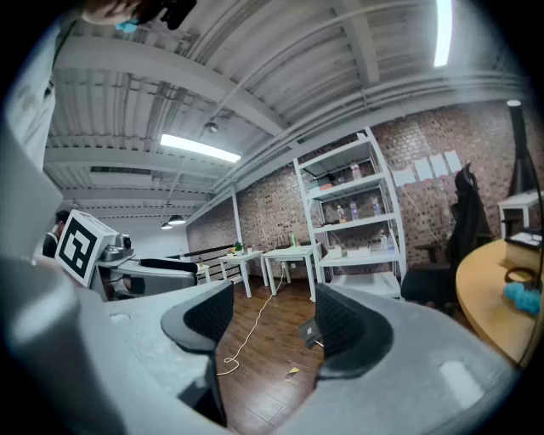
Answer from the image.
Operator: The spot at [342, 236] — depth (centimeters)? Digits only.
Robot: 183
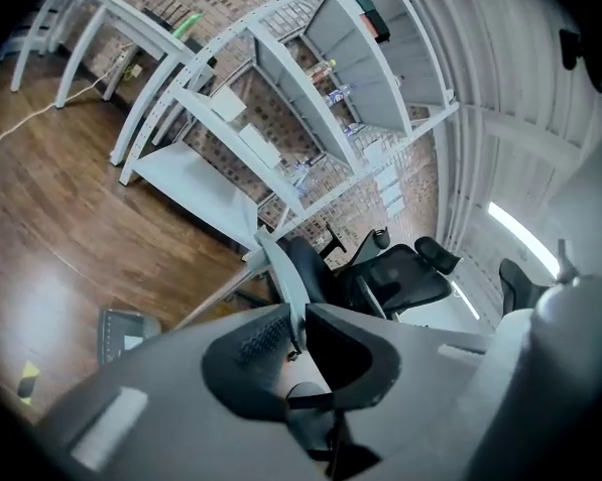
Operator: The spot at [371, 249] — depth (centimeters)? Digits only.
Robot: 140
